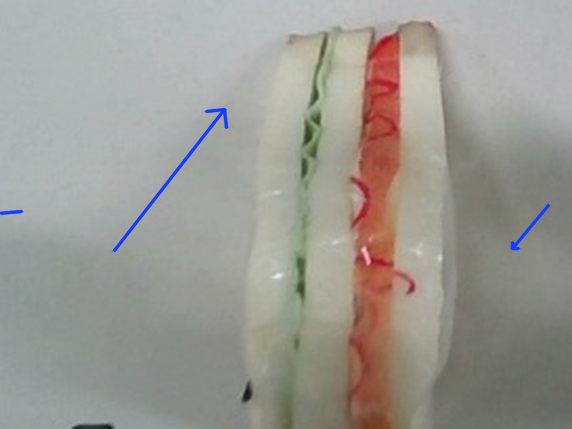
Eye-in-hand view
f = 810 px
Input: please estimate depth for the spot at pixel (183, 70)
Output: I'd estimate 0.264 m.
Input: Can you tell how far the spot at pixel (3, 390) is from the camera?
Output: About 0.307 m from the camera.
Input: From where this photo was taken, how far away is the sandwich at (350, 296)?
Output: About 0.189 m from the camera.
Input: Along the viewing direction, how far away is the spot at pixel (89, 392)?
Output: 0.302 m, roughly.
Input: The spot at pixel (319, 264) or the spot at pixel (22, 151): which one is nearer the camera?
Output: The nearer one is the spot at pixel (319, 264).
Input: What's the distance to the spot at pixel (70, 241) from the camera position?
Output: The depth is 0.288 m.
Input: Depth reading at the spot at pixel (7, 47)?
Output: The spot at pixel (7, 47) sits about 0.273 m away.
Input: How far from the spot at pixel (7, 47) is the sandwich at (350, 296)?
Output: 0.151 m or so.
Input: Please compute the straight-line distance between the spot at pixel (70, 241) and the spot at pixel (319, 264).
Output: approx 0.125 m
